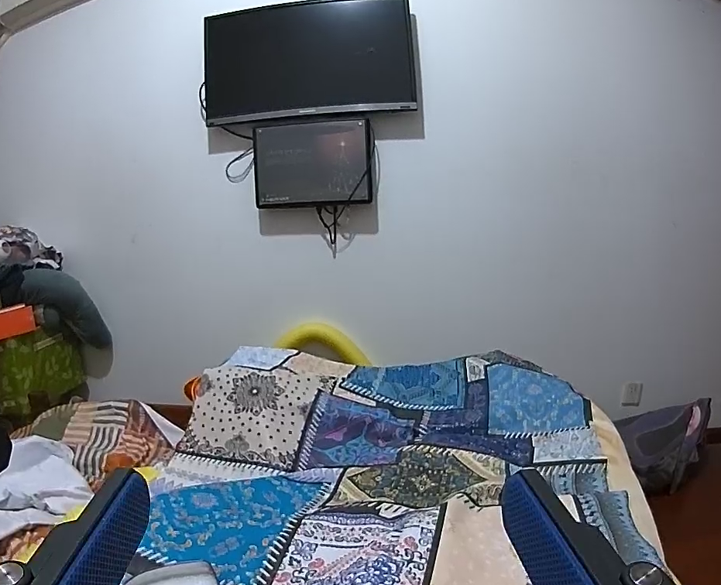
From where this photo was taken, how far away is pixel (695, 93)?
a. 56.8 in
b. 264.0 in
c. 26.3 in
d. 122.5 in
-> a.
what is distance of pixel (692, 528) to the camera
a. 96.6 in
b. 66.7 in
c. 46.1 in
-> c.
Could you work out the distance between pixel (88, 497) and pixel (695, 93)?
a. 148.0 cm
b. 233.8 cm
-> b.
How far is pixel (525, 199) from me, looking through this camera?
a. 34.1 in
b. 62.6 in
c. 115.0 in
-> b.
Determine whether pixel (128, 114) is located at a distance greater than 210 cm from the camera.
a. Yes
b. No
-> b.
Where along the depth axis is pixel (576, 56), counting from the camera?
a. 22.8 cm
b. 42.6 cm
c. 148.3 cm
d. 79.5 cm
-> c.
